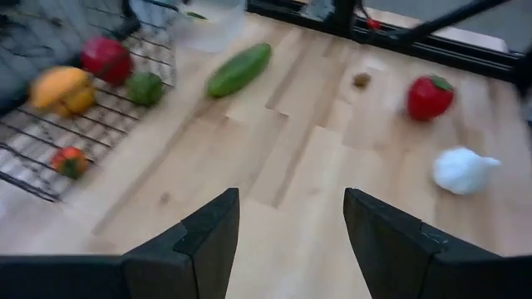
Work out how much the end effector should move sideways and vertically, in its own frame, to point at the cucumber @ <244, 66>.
Go 5.0 centimeters to the left and 3.6 centimeters up.
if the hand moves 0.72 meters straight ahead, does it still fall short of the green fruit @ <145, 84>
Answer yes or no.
No.
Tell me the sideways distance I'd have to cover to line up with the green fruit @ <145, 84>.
Something like 19.0 centimeters to the left.
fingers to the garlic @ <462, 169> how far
31.3 centimeters in a straight line.
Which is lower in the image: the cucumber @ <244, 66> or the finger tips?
In the image, the finger tips appear lower than the cucumber @ <244, 66>.
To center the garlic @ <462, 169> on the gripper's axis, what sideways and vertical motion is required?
To center the garlic @ <462, 169> on the tool axis, the gripper moves 22.6 centimeters to the right and 7.5 centimeters down.
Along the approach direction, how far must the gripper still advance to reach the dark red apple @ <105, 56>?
31.7 centimeters.
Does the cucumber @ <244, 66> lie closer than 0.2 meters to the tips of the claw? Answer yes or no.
No.
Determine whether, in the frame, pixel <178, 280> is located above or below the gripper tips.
Pixel <178, 280> appears below the gripper tips in the frame.
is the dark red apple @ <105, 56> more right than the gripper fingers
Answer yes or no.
No.
